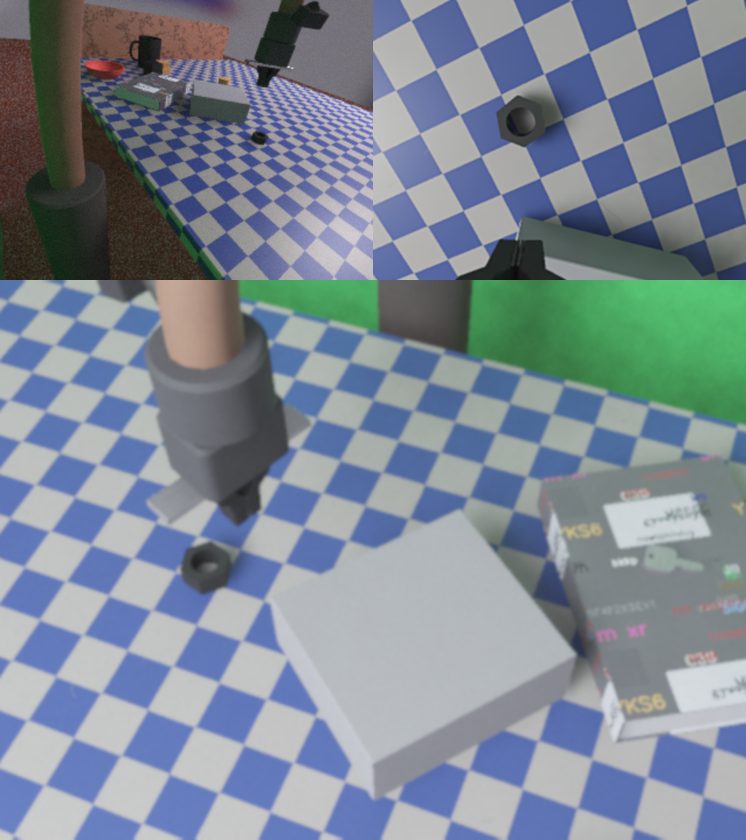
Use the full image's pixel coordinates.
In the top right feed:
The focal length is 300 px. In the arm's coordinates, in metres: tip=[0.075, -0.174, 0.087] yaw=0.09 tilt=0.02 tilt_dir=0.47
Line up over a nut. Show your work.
Nut: pixel (521, 138)
Spot straight below the gripper: (532, 183)
Error right in the image ≈ -0.008 m
Error up in the image ≈ 0.039 m
Image right, in the arm's axes = (cos(yaw), sin(yaw)) = (cos(0.09), sin(0.09)) = (0.996, 0.090)
Image up, in the arm's axes = (-sin(yaw), cos(yaw)) = (-0.090, 0.996)
Move = error right × image right + error up × image up = -0.008 × (0.996, 0.090) + 0.039 × (-0.090, 0.996) = (-0.011, 0.038) m
Goal = tip + move = (0.075, -0.174) + (-0.011, 0.038) = (0.064, -0.136) m
Length of the move = √((-0.011)² + 0.038²) = 0.040 m
Lined up before the move (within 0.02 m)? 0.040 ≥ 0.02, so no
